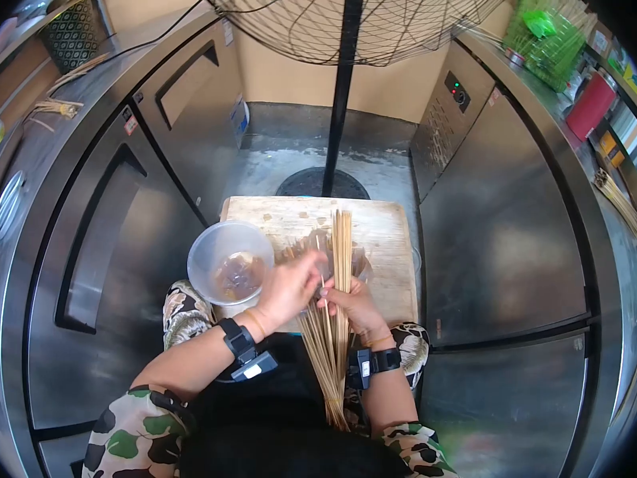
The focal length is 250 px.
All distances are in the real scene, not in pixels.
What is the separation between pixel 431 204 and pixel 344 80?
1.894 ft

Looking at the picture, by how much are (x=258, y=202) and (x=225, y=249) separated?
0.163 metres

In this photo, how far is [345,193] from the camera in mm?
1052

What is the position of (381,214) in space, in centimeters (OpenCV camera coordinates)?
(16.6, -6.4, 63.1)

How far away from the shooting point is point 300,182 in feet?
3.509

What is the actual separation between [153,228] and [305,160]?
87.0cm

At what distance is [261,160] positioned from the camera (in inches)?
45.57

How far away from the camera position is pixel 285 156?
3.845 feet

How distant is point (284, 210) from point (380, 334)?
15.27 inches

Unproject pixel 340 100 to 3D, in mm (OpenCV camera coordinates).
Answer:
(60, -345, 539)

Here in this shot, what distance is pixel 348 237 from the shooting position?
418mm

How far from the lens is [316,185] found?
1063 mm

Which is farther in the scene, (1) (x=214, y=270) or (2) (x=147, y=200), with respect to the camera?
(1) (x=214, y=270)

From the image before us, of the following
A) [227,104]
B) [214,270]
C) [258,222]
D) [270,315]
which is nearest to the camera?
[270,315]

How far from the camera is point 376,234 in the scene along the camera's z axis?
611mm

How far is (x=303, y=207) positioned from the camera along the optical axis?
624 millimetres

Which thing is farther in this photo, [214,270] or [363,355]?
[214,270]

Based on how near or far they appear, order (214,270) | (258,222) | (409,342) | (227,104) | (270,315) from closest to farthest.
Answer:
(270,315) < (409,342) < (214,270) < (258,222) < (227,104)

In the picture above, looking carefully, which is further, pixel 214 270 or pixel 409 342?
pixel 214 270

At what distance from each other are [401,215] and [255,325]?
1.614ft

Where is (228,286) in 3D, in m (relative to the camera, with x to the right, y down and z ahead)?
(-0.199, 0.106, 0.511)

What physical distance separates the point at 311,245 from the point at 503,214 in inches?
18.76

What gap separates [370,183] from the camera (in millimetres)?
1172
